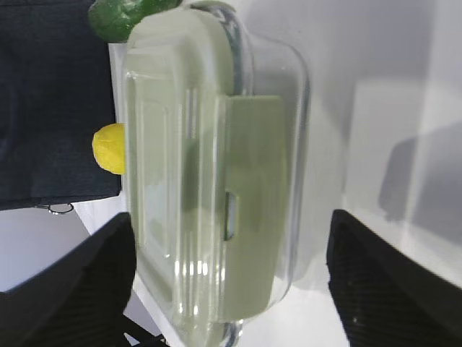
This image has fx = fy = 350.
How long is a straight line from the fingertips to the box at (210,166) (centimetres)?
Approximately 2.5 centimetres.
